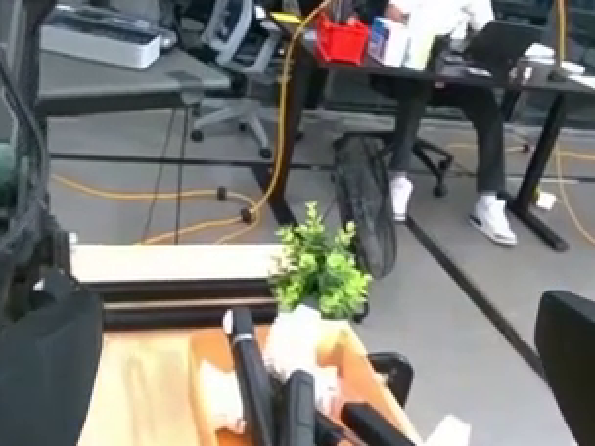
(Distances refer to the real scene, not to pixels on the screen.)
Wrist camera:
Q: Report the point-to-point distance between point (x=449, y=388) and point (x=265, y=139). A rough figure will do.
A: ~1.8 metres
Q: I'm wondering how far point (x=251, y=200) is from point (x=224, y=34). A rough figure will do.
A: ~1.0 metres
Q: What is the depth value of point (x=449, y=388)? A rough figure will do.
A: ~2.1 metres
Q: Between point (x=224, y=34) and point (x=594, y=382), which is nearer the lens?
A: point (x=594, y=382)
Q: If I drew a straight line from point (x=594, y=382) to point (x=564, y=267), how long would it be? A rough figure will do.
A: ~3.2 metres
